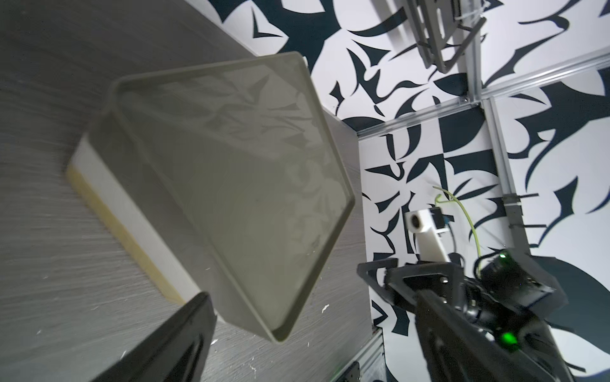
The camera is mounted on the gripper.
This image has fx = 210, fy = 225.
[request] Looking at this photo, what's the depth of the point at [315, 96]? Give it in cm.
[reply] 26.3 centimeters.
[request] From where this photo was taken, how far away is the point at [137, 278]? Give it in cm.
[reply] 26.7 centimeters.
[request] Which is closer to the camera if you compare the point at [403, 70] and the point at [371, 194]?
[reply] The point at [403, 70].
